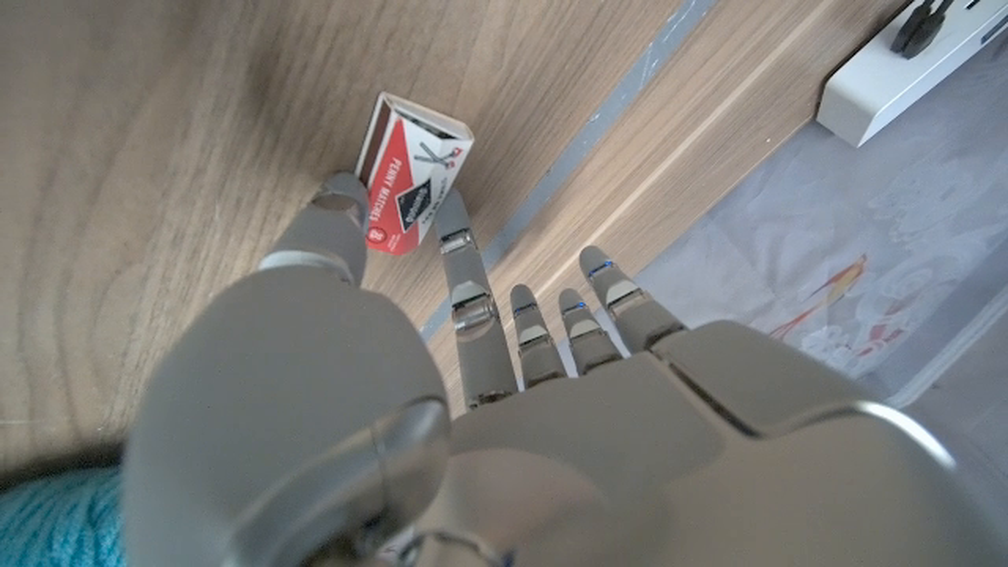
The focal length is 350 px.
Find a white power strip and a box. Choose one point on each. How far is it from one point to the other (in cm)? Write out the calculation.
White power strip: pixel (879, 84), depth ≈ 26.1 cm
Box: pixel (418, 142), depth ≈ 12.1 cm
Offset in the image plane ≈ 32.6 cm
Depth offset = 26.1 - 12.1 = 14.0 cm
Distance = √(offset in the image plane² + depth offset²) = √(32.6² + 14.0²) = 35.5 cm
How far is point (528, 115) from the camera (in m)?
0.157
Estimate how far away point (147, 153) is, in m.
0.098
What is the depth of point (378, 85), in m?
0.115
